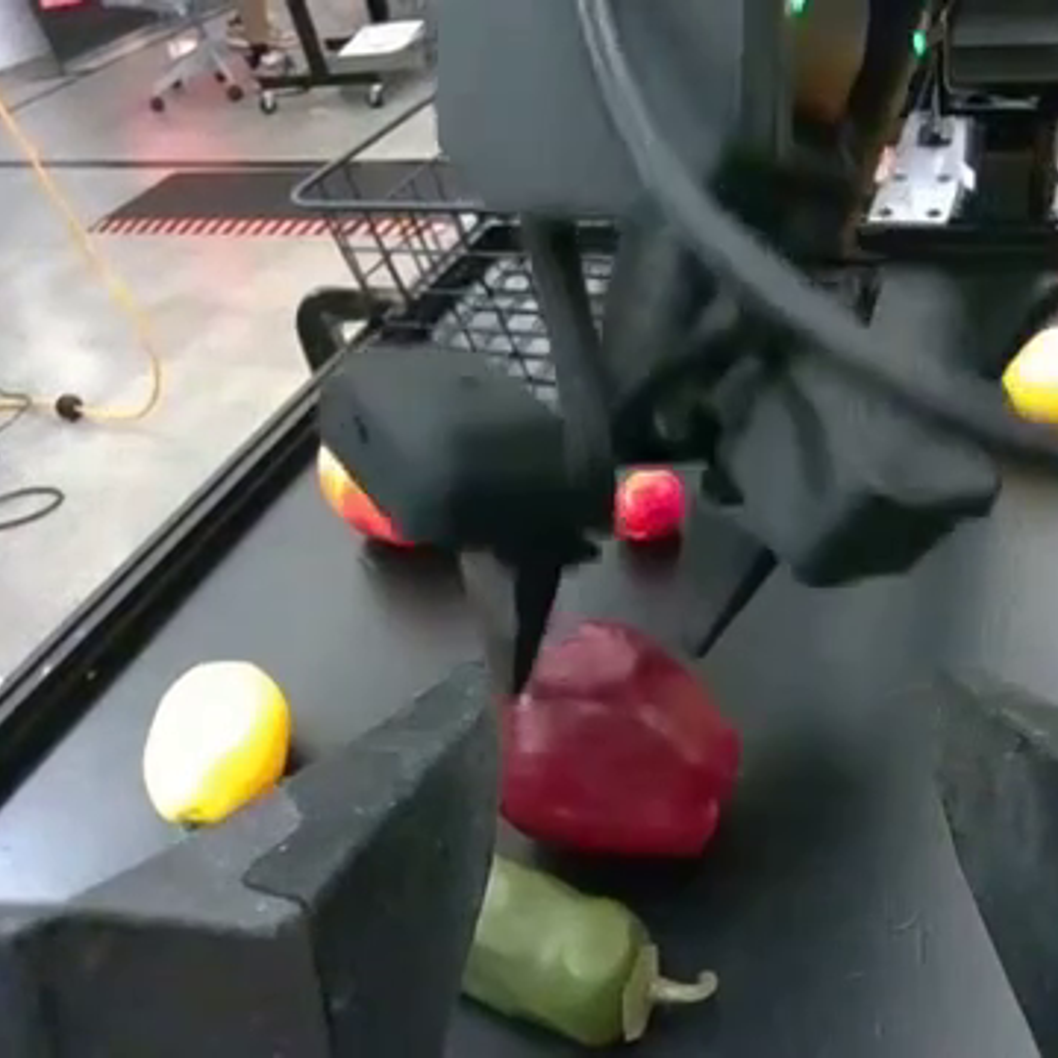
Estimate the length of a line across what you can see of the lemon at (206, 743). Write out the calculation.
Actual span: about 4.8 cm
Edge pixels: (148, 743), (286, 743)
Span in the image = 286 - 148 = 138 px
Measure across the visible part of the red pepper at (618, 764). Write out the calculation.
Actual span: about 7.2 cm
Edge pixels: (612, 854), (629, 628)
Span in the image = sqrt((629 - 612)^2 + (854 - 628)^2) = 227 px
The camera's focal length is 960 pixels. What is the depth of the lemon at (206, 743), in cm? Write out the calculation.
Distance from the camera = focal length * actual span / span in the image = 960 * 4.8 / 138 = 33.4 cm
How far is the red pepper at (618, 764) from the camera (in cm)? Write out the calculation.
Distance from the camera = focal length * actual span / span in the image = 960 * 7.2 / 227 = 30.4 cm
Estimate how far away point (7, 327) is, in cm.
295.8
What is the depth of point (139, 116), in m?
4.529
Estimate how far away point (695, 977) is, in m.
0.293
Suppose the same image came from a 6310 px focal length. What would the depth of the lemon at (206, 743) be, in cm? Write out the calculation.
Distance from the camera = focal length * actual span / span in the image = 6310 * 4.8 / 138 = 219.5 cm
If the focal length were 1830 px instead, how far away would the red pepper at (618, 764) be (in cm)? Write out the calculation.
Distance from the camera = focal length * actual span / span in the image = 1830 * 7.2 / 227 = 58.0 cm
